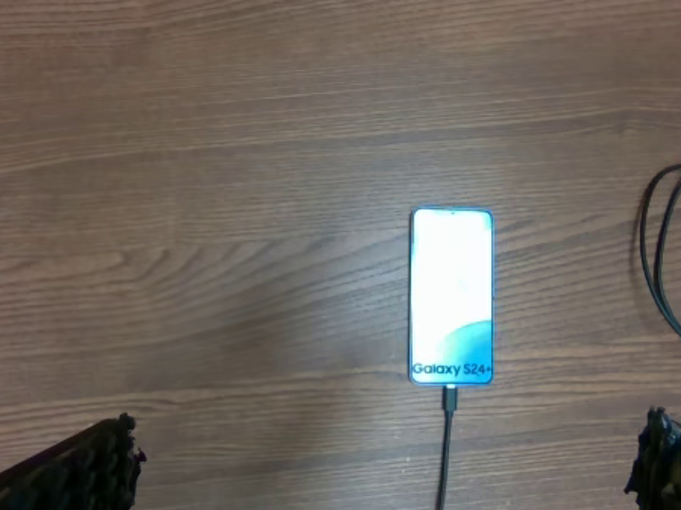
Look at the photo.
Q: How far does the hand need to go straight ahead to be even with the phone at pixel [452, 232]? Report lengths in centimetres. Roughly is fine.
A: It's 35 cm.
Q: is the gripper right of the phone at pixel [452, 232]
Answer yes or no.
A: No.
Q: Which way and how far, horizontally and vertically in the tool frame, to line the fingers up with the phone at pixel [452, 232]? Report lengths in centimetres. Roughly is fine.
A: The gripper should go 7 cm right and 9 cm down.
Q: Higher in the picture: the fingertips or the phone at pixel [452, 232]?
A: The phone at pixel [452, 232] is higher in the picture.
